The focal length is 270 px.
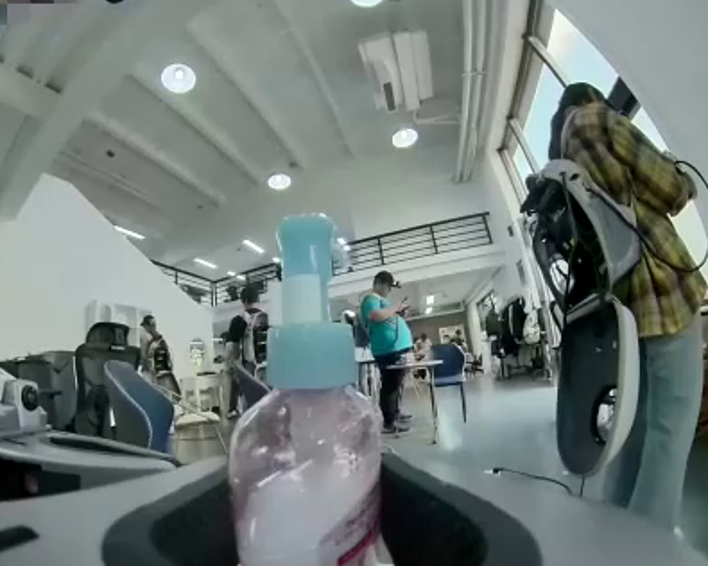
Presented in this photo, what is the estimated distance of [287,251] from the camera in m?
0.083

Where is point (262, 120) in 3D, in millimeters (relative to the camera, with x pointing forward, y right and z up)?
(4810, -1691, 3236)

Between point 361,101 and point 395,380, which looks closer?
point 395,380

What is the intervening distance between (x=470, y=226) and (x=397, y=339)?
166.97 inches

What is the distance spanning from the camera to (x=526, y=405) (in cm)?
249.0

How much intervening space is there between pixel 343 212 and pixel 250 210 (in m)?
2.321

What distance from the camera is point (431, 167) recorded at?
235.61 inches

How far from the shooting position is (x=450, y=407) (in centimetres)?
299.6

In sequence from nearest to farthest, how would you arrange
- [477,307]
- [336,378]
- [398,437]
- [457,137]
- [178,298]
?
[336,378], [398,437], [178,298], [457,137], [477,307]

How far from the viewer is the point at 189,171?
521.2 centimetres

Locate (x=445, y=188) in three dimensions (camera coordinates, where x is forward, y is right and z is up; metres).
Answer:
(5.911, 2.036, 2.107)

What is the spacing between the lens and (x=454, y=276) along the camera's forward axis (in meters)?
5.676

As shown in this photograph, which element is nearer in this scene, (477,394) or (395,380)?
(395,380)

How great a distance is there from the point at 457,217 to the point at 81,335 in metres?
6.824

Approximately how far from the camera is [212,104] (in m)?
4.145

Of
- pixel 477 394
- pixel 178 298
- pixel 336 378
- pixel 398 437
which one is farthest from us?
pixel 178 298

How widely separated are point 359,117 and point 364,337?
4.493m

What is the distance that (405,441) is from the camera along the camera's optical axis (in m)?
1.991

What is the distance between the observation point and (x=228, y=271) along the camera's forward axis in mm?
6491

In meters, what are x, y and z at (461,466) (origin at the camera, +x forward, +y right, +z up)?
(1.385, 0.695, -1.095)

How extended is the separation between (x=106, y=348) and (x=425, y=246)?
5.658 meters

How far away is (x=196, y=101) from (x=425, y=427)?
19.780ft

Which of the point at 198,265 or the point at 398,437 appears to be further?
the point at 198,265
